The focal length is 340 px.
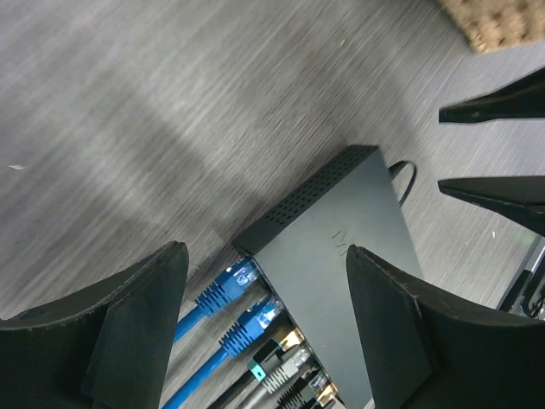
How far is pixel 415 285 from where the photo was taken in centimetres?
9.4

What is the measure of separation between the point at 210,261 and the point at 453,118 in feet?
0.52

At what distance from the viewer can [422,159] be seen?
26.5cm

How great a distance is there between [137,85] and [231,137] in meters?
0.05

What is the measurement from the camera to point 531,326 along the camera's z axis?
45 millimetres

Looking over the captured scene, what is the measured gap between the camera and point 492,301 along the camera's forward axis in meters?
0.39

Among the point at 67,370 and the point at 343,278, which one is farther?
the point at 343,278

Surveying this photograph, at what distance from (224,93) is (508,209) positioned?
6.35 inches

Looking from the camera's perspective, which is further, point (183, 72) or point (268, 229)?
point (268, 229)

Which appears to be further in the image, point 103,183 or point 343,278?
point 343,278

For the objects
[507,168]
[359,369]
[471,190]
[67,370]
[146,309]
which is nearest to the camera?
[67,370]

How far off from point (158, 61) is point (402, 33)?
0.546 ft

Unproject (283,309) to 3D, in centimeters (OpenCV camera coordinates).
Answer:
(0.6, 5.9, 19.1)

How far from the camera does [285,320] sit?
8.20 inches

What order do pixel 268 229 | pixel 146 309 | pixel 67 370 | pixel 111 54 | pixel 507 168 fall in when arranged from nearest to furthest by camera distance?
1. pixel 67 370
2. pixel 146 309
3. pixel 111 54
4. pixel 268 229
5. pixel 507 168

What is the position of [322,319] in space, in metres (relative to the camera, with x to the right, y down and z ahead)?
(0.030, 0.068, 0.199)

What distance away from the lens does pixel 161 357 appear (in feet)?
0.37

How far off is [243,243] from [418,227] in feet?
0.56

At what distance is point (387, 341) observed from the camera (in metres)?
0.10

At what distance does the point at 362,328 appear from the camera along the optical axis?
124 millimetres

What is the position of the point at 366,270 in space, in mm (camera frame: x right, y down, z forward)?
(33, 23, 119)

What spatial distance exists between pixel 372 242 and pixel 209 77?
5.30 inches

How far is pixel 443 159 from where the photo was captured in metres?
0.28
